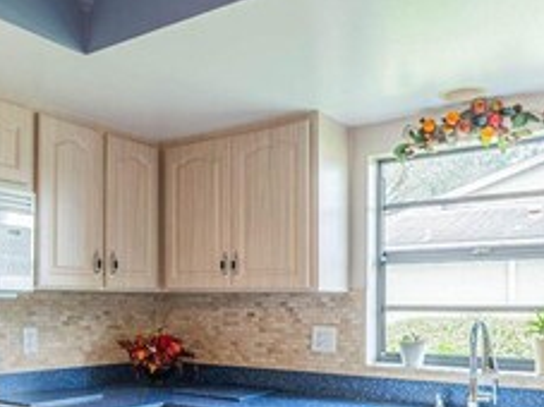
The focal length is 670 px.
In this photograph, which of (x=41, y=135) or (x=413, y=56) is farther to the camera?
(x=41, y=135)

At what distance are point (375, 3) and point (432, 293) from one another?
144cm

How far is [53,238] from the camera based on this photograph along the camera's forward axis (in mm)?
2726

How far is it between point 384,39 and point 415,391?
4.70 feet

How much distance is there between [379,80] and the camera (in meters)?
2.50

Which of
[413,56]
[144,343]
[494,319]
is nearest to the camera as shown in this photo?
[413,56]

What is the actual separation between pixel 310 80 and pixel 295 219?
634 millimetres

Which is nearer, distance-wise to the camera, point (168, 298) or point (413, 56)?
point (413, 56)

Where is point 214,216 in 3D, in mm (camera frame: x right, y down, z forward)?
(-275, 79, 3117)

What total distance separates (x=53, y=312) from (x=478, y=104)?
2.03 meters

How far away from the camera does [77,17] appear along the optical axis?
2249mm

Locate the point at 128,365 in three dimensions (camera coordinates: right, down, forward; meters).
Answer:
(-0.75, 0.85, 3.36)

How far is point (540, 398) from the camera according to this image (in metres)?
2.45

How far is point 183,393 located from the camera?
295 cm

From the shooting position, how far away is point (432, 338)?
2848 millimetres

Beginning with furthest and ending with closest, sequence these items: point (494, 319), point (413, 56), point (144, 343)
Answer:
1. point (144, 343)
2. point (494, 319)
3. point (413, 56)

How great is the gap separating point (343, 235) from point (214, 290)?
2.15 ft

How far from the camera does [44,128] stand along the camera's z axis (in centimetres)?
276

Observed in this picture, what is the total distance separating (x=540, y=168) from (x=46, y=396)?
7.53 ft

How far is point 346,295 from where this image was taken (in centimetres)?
302

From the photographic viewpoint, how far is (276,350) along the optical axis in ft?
10.4

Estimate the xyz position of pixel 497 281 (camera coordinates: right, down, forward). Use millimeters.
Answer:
(925, 338, 2767)

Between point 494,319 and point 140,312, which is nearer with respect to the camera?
point 494,319
